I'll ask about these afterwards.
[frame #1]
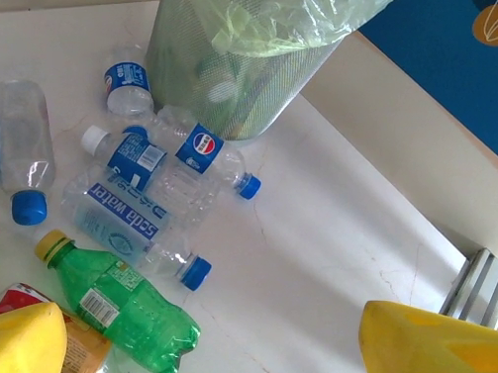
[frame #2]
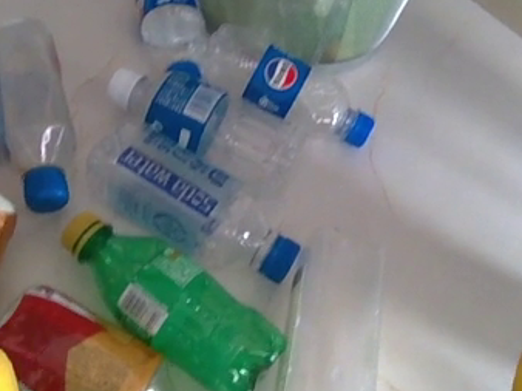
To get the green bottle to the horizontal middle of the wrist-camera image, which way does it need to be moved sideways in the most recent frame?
right
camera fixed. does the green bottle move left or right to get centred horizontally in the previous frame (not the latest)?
right
